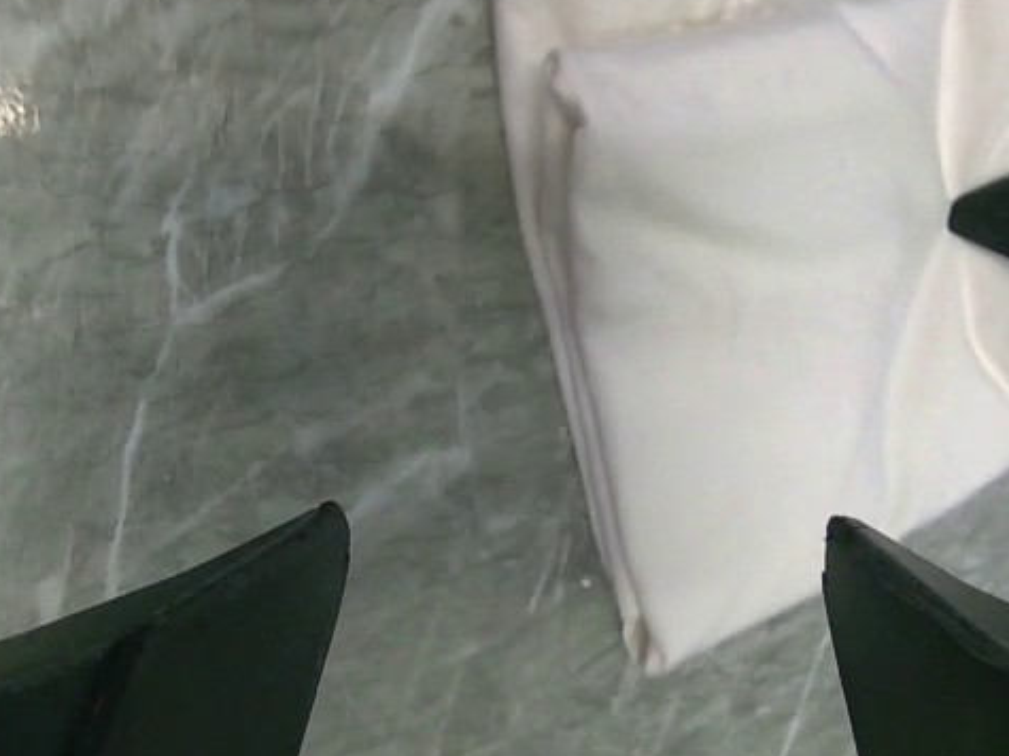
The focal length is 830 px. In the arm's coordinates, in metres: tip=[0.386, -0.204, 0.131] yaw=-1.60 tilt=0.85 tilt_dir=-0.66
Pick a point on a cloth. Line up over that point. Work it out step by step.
Cloth: at (753, 109)
Spot straight below the gripper: (379, 418)
Offset right in the image ≈ 0.108 m
Offset up in the image ≈ 0.090 m
Image right, in the arm's axes = (cos(yaw), sin(yaw)) = (cos(-1.60), sin(-1.60)) = (-0.029, -1.000)
Image up, in the arm's axes = (-sin(yaw), cos(yaw)) = (1.000, -0.029)
Move = offset right * image right + offset up * image up = 0.108 * (-0.029, -1.000) + 0.090 * (1.000, -0.029) = (0.087, -0.111) m
Goal = tip + move = (0.386, -0.204) + (0.087, -0.111) = (0.473, -0.315) m
Length of the move = sqrt(0.087^2 + (-0.111)^2) = 0.141 m
Lined up before the move (within 0.02 m)? 0.141 >= 0.02, so no
